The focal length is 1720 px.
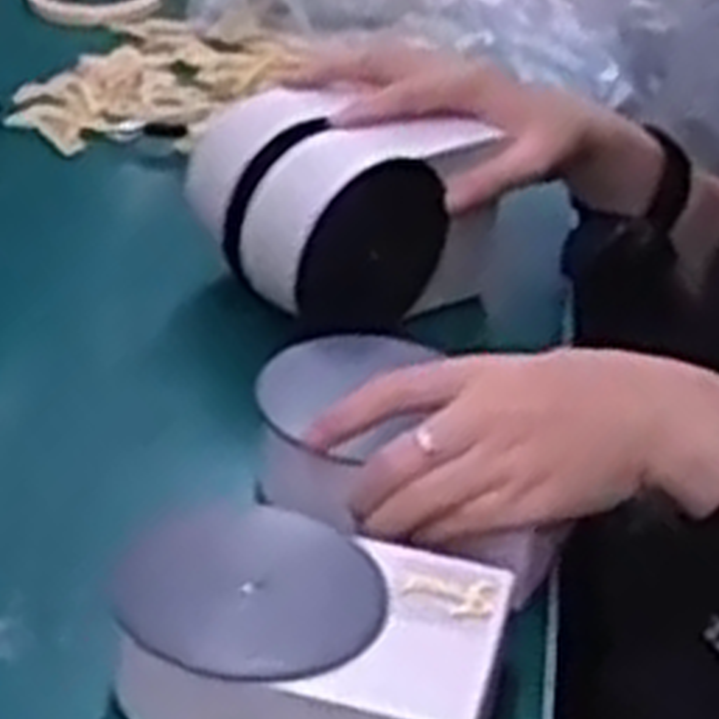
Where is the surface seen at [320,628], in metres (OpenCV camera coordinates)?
(-0.014, 0.094, 0.605)

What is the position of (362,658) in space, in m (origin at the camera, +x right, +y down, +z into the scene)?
(0.001, 0.103, 0.594)

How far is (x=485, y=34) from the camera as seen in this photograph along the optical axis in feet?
3.659

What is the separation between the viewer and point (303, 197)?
32.23 inches

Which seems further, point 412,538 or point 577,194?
point 577,194

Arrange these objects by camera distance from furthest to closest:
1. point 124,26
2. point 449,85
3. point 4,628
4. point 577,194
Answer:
1. point 124,26
2. point 577,194
3. point 449,85
4. point 4,628

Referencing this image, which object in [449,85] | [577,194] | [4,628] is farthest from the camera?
[577,194]

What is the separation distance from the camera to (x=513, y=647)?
2.131ft

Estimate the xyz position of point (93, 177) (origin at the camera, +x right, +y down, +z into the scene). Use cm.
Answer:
(-16.2, -11.1, 104.4)

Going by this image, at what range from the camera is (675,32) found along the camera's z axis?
1.164m

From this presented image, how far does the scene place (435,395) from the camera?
2.210 ft

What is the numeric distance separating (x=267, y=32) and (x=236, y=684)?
67.3cm

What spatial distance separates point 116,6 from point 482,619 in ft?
2.337

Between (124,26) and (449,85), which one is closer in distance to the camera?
(449,85)

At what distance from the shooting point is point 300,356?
2.371 ft

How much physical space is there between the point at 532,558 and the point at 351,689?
120 millimetres

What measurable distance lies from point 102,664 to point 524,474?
0.173 meters

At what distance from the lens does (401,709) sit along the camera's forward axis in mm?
571

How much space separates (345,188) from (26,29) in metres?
0.473

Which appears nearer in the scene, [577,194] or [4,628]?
[4,628]

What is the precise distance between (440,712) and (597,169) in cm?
43.6

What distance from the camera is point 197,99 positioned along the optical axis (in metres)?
1.085

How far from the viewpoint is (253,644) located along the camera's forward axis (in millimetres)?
592
